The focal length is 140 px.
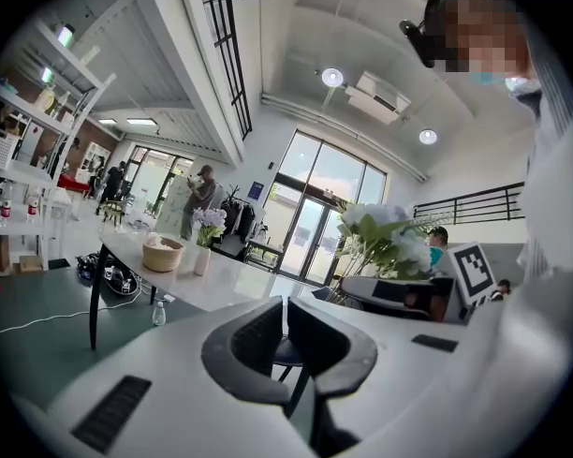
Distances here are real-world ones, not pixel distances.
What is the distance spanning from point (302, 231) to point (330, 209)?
107.9 cm

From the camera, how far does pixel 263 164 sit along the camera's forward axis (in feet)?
12.318

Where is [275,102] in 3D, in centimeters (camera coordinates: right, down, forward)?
(-32.0, -391.7, 351.6)

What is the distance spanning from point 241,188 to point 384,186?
477.8 centimetres

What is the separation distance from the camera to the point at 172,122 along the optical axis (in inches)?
93.08

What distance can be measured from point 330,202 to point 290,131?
252.8cm

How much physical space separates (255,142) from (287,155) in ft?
3.438

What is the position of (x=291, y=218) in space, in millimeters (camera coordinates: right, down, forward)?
(147, -294, 4024)

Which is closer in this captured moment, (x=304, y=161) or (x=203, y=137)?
(x=203, y=137)

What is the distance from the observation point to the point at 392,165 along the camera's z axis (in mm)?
4151

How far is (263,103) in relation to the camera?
3602mm

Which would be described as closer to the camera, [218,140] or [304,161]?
[218,140]

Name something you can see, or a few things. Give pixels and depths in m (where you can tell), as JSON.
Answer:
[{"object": "small bottle", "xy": [159, 313]}, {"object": "vase", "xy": [201, 260], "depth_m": 0.574}]

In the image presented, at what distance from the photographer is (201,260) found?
22.60 inches

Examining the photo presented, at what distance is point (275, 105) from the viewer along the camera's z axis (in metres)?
3.562

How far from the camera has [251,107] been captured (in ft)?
10.339

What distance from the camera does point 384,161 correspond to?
13.520 feet

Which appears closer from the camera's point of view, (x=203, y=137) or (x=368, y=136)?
(x=203, y=137)
